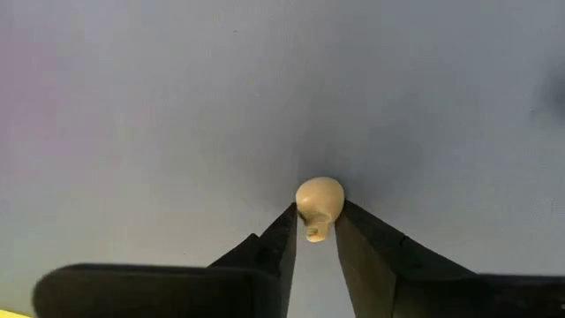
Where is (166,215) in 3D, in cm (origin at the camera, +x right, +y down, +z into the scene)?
(-4.8, 2.2, 11.5)

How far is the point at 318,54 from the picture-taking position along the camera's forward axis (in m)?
0.083

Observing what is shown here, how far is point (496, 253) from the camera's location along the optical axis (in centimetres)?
9.9

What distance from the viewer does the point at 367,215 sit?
0.088m

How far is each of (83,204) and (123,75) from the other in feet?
0.203

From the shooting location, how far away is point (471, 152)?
87 millimetres

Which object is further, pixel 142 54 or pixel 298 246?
pixel 298 246

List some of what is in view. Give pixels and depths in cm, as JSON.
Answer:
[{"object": "white trinket", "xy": [319, 202], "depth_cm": 9.3}]

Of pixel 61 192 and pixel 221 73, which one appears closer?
pixel 221 73

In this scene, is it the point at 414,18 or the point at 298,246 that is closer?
the point at 414,18

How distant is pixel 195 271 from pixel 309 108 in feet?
0.213

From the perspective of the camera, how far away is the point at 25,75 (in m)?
0.100

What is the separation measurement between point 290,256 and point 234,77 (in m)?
0.057

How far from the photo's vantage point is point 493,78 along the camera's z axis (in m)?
0.078

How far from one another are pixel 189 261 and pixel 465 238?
109 millimetres

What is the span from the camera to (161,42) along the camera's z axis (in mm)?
88

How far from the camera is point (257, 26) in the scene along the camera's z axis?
0.082m

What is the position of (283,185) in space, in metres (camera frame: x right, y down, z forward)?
(0.000, 0.008, 0.102)
